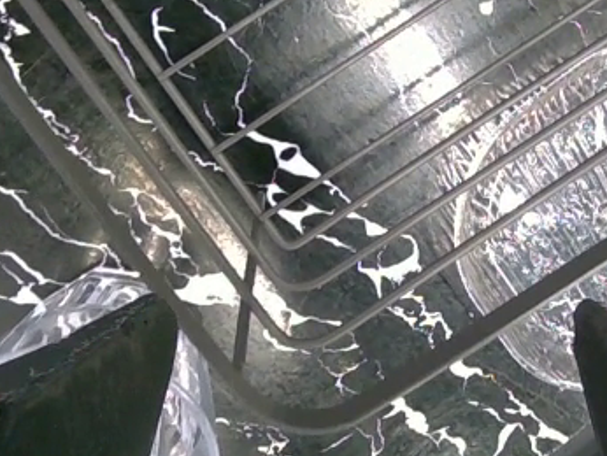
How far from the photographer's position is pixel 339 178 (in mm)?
277

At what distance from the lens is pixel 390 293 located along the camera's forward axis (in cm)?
28.6

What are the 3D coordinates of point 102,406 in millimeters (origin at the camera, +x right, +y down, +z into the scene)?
(-32, 29, 115)

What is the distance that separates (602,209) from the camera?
29.3 centimetres

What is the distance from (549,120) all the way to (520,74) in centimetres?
2.4

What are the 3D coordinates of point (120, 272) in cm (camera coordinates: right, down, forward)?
(-7.1, 1.8, 28.1)

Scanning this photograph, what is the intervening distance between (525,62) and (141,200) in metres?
0.163

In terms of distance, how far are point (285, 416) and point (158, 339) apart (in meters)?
0.057

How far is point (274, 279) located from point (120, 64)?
0.334 ft

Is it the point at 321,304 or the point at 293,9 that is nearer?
the point at 293,9

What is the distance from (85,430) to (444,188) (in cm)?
20.3

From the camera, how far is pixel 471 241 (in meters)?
0.274

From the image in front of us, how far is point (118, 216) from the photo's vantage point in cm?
27.4

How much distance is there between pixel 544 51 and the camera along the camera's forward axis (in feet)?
0.885

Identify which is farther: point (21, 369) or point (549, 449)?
point (549, 449)

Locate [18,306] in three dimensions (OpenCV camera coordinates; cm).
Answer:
(-11.0, 3.0, 28.1)

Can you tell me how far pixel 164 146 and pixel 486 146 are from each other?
0.129 metres

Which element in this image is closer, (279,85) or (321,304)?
(279,85)

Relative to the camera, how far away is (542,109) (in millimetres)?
276

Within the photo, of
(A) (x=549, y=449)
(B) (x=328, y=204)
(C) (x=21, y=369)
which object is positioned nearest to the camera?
(C) (x=21, y=369)

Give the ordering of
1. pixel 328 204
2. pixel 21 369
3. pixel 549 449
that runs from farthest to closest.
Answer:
pixel 549 449, pixel 328 204, pixel 21 369

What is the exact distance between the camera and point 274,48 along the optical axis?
0.261 m

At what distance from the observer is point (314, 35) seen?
0.855 feet
